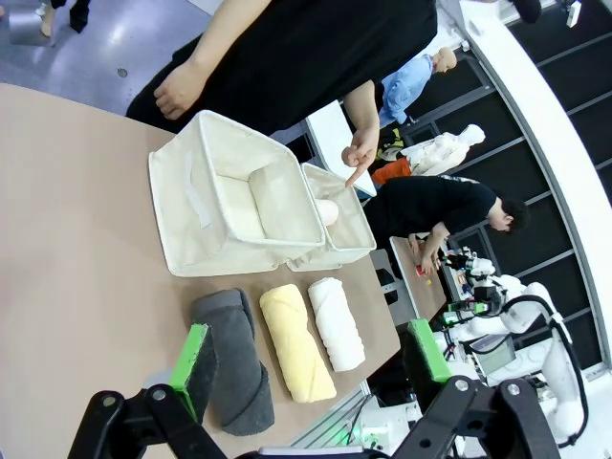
[INFO] more distant: the surface at [273, 329] or the surface at [535, 162]: The surface at [535, 162].
[INFO] more distant: the surface at [543, 127] or the surface at [54, 381]: The surface at [543, 127].
[INFO] more distant: the surface at [73, 185] or the surface at [59, 299]: The surface at [73, 185].
[INFO] depth at the surface at [29, 287]: 29.0 centimetres.
[INFO] Distance (the surface at [535, 162], the surface at [29, 287]): 516.1 centimetres.
[INFO] dist the surface at [543, 127] to the surface at [54, 381]: 534.5 centimetres.
[INFO] dist the surface at [273, 329] to the surface at [73, 185]: 40.3 centimetres.
